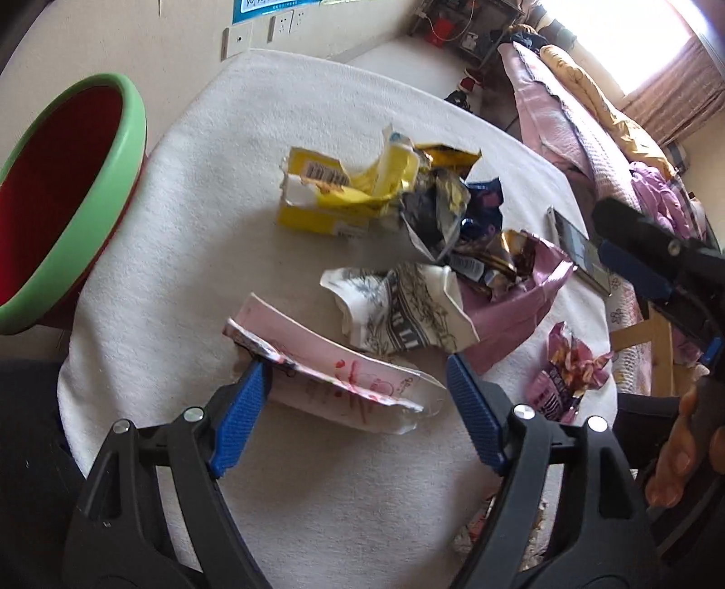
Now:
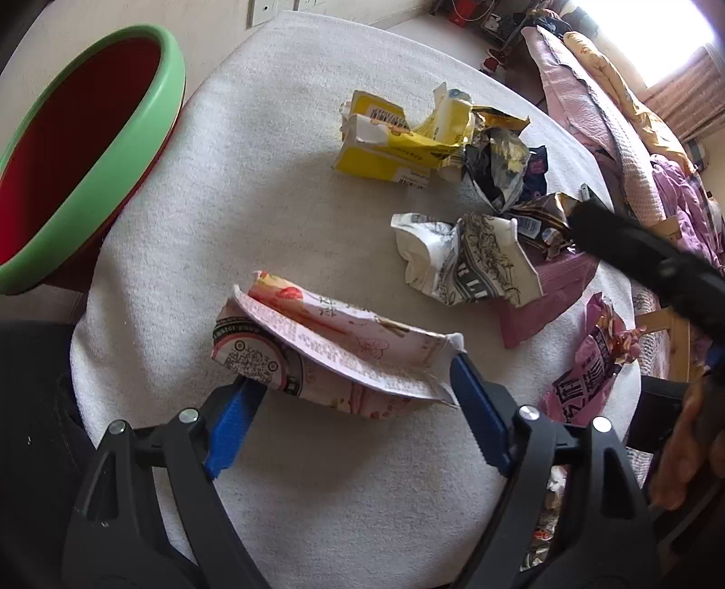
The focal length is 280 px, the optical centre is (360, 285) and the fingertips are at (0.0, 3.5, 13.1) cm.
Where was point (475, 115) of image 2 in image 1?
[421, 155]
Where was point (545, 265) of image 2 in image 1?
[489, 307]
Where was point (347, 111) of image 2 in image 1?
[286, 167]
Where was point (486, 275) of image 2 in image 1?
[420, 324]
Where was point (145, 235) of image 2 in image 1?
[112, 293]
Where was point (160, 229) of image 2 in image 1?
[124, 289]
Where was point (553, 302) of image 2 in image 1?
[499, 342]
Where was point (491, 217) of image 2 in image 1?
[425, 266]
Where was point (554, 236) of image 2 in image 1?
[496, 279]
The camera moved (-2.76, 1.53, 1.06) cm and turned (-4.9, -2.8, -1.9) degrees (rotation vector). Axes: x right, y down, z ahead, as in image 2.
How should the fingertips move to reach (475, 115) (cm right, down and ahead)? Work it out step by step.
Match in image 1: (421, 155)
Lens distortion: too large to triangulate
Estimated depth: about 16.2 cm
Right of the camera: about 8.3 cm
Down from the camera: about -12.2 cm
From the fingertips = (right, down, depth) - fingertips = (8.3, -12.2, 16.2) - (0.0, 3.5, 13.1) = (8.3, -15.7, 3.1) cm
Between the fingers? no
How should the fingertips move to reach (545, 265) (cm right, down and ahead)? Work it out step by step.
Match in image 1: (489, 307)
Lens distortion: too large to triangulate
Estimated depth: about 14.8 cm
Right of the camera: about 11.7 cm
Down from the camera: about -1.2 cm
From the fingertips = (right, down, depth) - fingertips = (11.7, -1.2, 14.8) - (0.0, 3.5, 13.1) = (11.7, -4.7, 1.7) cm
Between the fingers? no
